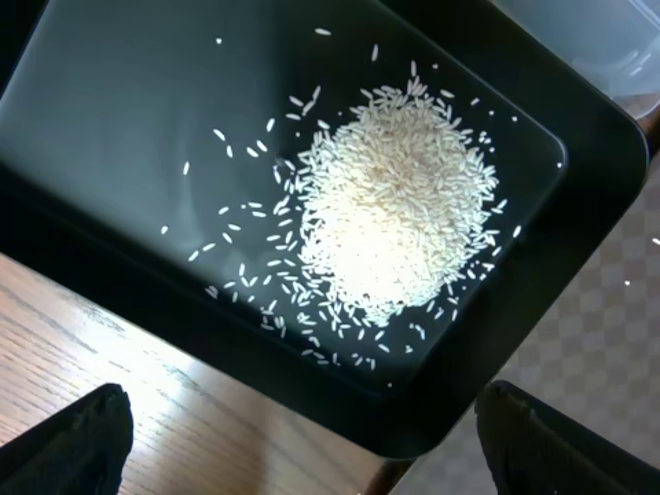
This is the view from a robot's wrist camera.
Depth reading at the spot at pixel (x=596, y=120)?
20.0 centimeters
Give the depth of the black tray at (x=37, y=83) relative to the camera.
19.2 centimeters
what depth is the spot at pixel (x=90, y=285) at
18.8 centimeters
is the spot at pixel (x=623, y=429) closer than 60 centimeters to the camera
yep
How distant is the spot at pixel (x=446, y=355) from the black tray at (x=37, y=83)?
24.0 centimeters
